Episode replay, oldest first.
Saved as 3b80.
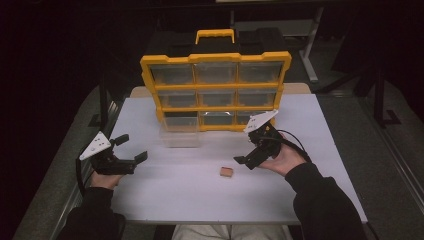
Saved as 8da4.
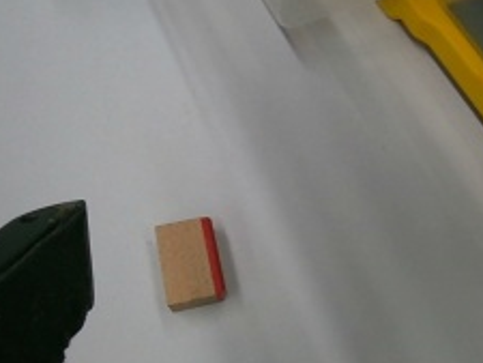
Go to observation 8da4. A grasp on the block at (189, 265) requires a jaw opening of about 2.5 cm.
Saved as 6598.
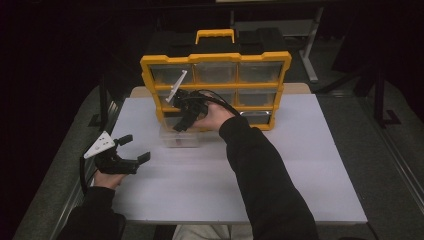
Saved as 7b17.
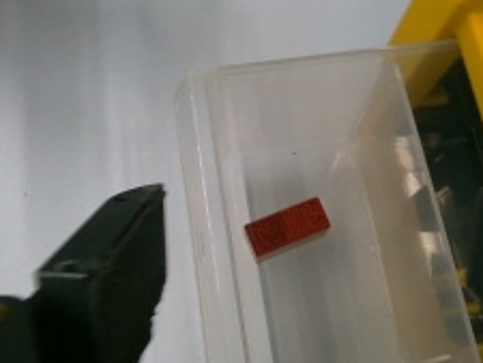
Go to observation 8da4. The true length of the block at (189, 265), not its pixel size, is 3.7 cm.
